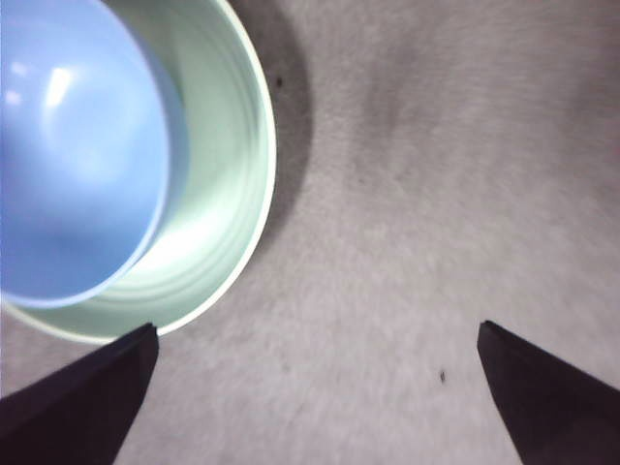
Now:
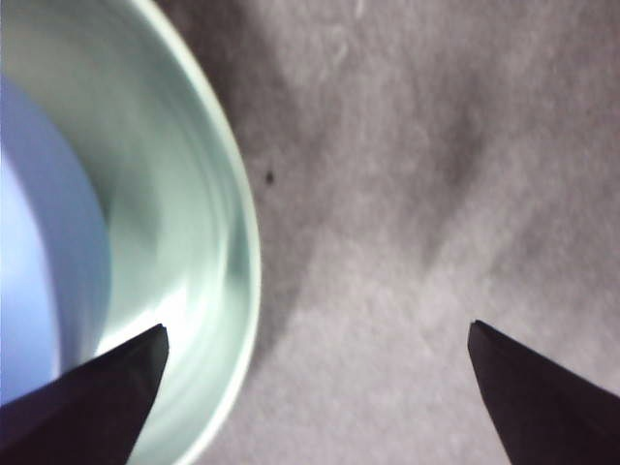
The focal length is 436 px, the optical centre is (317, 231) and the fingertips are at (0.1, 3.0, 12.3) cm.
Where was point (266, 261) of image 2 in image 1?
[282, 139]
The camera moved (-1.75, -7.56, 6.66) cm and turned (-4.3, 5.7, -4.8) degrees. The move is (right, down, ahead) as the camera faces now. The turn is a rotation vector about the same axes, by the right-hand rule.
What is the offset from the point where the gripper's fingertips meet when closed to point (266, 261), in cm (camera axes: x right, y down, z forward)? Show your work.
Match in image 1: (282, 139)
Lens distortion: small
Without the rotation = (282, 139) rotated by (4.3, -5.7, 4.8) degrees = (246, 98)
Disparity in y = 98 - 261 = -163 px
Pixels from centre = 98 - 231 = -133 px
Depth = (focal length * move down - pixels from centre * move ahead) / disparity = (436 * (-7.56) - (-133) * 6.66) / (-163) = (-3296.16 - (-885.78)) / (-163) = -2410.38 / (-163) = 14.8 cm
Right of the camera = (x - centre x) * depth / focal length = (266 - 317) * 14.8 / 436 = -1.7 cm
Down from the camera = (y - centre y) * depth / focal length = (261 - 231) * 14.8 / 436 = 1.0 cm
From the fingertips = (right, down, depth) - fingertips = (-1.7, 1.0, 14.8) - (0.1, 3.0, 12.3) = (-1.8, -2.0, 2.5) cm
Is that point where the fingertips would close? no
